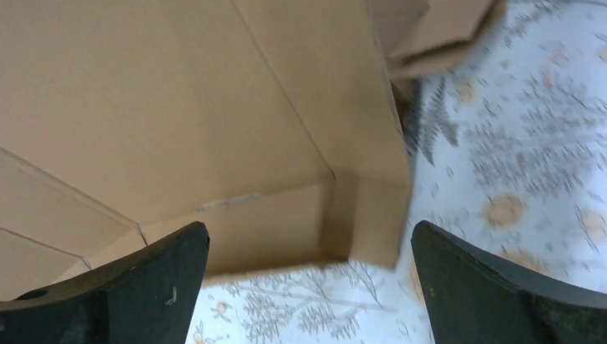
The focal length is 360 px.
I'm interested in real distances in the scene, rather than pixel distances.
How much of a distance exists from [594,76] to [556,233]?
0.094m

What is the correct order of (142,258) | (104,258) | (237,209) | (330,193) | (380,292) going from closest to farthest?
1. (142,258)
2. (380,292)
3. (330,193)
4. (237,209)
5. (104,258)

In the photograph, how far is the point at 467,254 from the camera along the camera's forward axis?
0.329 feet

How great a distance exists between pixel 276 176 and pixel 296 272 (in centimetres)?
7.6

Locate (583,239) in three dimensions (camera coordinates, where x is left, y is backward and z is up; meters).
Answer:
(-0.158, -0.196, -0.038)

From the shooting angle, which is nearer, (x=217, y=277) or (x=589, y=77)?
(x=589, y=77)

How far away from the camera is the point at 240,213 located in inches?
11.44

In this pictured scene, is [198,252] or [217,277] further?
[217,277]

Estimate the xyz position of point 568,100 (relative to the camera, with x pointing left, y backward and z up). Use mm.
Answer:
(-158, -209, 43)

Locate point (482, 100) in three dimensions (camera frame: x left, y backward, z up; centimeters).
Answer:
(-11.6, -23.1, 4.7)

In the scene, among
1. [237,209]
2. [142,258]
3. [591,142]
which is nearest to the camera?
[142,258]

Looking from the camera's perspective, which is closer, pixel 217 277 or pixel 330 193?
pixel 330 193

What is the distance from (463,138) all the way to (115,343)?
0.221 meters

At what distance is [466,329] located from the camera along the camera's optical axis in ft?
0.315

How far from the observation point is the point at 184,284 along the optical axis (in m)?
0.122

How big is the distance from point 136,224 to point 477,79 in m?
0.296

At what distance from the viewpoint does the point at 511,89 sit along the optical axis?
0.225 meters

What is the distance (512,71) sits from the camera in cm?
22.6

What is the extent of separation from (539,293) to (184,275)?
0.103m

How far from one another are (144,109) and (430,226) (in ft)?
0.504

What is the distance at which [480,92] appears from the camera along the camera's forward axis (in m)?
0.232

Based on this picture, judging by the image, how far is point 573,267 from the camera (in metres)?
0.196

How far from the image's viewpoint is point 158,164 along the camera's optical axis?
240 millimetres
